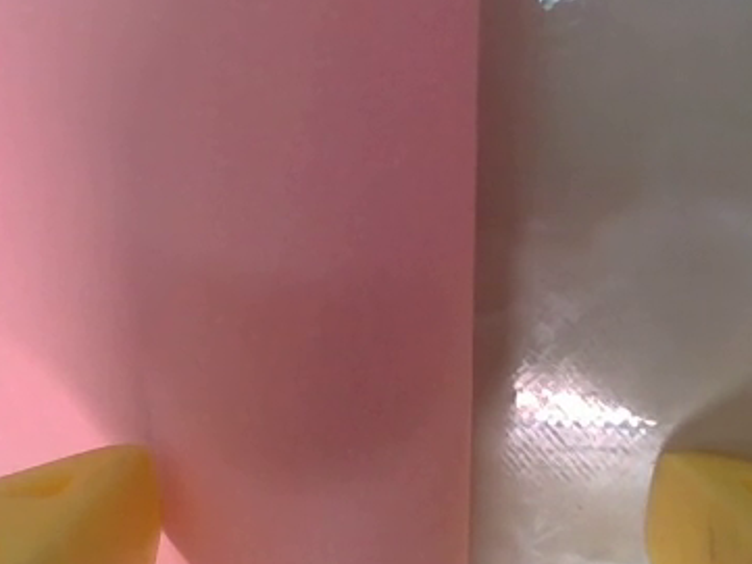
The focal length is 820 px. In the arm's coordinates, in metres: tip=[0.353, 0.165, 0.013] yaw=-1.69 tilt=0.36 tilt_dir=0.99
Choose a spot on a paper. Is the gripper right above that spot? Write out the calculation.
Paper: pixel (180, 146)
Spot straight below the gripper: (418, 472)
Offset right in the picture ≈ -0.028 m
Offset up in the picture ≈ 0.038 m
Picture right, in the arm's axes = (cos(yaw), sin(yaw)) = (cos(-1.69), sin(-1.69)) = (-0.119, -0.993)
Picture up, in the arm's axes = (-sin(yaw), cos(yaw)) = (0.993, -0.119)
Move = offset right × picture right + offset up × picture up = -0.028 × (-0.119, -0.993) + 0.038 × (0.993, -0.119) = (0.041, 0.023) m
Goal = tip + move = (0.353, 0.165) + (0.041, 0.023) = (0.394, 0.188) m
Length of the move = √(0.041² + 0.023²) = 0.047 m
Lined up (within 0.02 m)? 0.047 ≥ 0.02, so no
